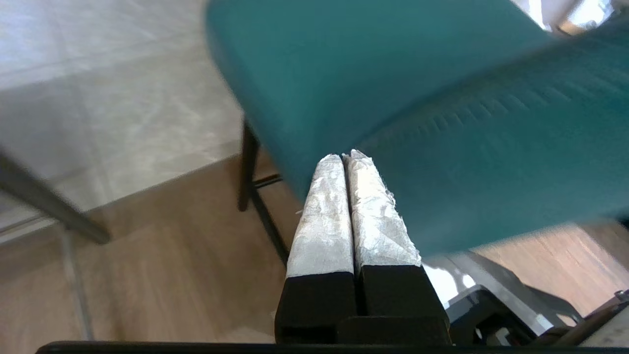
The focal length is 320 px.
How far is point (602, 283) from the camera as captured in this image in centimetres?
101.7

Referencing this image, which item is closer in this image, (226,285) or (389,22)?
(389,22)

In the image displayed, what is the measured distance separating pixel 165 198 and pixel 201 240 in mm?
165

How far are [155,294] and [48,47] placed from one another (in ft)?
3.268

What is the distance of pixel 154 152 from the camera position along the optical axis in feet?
3.152

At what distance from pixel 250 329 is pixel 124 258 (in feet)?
1.207

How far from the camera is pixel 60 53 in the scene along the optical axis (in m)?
1.108

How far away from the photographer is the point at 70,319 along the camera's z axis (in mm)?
718

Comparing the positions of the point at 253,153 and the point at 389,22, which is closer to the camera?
the point at 389,22

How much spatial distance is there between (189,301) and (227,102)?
0.650 metres

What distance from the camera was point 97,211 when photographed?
0.846m

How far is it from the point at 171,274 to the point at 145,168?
1.083ft

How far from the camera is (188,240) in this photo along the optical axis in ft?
2.767

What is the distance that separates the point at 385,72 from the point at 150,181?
2.632 feet

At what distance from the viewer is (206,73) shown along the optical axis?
115.1 centimetres

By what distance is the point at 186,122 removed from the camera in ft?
3.381

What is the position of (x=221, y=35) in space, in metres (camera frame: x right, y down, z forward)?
(-0.108, -0.168, 0.367)

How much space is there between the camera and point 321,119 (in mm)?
302

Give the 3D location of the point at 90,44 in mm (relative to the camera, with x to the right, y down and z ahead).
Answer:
(-822, -500, 1152)

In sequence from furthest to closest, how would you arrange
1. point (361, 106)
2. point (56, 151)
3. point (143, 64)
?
point (143, 64), point (56, 151), point (361, 106)

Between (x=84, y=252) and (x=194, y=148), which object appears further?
(x=194, y=148)

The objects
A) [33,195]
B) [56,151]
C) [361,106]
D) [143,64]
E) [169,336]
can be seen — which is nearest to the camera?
[361,106]

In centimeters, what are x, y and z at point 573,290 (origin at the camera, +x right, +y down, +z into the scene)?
(81.9, 34.8, 99.1)
